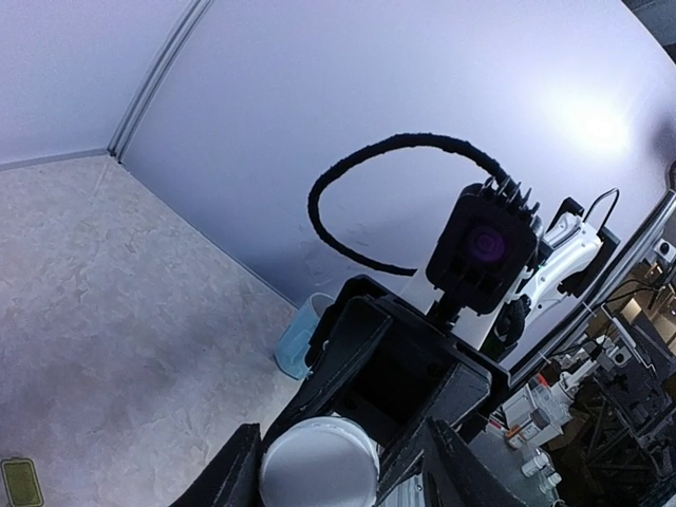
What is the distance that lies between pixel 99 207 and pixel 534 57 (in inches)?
31.70

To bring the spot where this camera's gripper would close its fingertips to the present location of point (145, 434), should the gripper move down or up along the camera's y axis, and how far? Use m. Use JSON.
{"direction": "down", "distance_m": 0.123}

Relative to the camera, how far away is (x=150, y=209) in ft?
2.001

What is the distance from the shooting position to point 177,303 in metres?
0.480

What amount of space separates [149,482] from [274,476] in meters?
0.280

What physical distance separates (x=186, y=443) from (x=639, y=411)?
406.2cm

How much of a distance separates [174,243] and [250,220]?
18.4cm

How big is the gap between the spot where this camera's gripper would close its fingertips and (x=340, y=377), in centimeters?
4.0

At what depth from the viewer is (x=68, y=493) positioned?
7.79 inches

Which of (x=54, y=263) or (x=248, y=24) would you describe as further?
(x=248, y=24)

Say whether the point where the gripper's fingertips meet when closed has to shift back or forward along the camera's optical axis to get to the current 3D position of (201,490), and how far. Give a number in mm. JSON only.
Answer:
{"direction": "back", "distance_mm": 34}

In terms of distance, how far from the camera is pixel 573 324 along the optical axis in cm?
68.7

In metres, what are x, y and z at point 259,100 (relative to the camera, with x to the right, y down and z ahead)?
(-0.154, -0.293, 0.664)

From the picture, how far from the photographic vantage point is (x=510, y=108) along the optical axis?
600 millimetres

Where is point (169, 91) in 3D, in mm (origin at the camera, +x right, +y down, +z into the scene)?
(-358, -342, 680)

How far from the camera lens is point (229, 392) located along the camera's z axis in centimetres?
41.8

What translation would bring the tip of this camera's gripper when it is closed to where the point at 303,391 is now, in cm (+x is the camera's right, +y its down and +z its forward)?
(-1.4, -0.2, 3.1)

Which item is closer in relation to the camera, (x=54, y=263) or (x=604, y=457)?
(x=54, y=263)

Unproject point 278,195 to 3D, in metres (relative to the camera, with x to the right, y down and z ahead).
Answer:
(-0.118, -0.112, 0.711)

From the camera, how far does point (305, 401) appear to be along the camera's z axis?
0.400 feet

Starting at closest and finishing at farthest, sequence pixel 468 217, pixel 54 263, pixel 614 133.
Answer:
pixel 468 217 → pixel 54 263 → pixel 614 133

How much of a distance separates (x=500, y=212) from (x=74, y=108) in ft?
2.303

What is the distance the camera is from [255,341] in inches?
20.75

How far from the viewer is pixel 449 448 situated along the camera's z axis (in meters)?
0.075

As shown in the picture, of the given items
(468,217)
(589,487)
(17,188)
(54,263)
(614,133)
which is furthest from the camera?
(589,487)

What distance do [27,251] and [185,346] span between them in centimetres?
23.8

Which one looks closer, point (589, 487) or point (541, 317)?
point (541, 317)
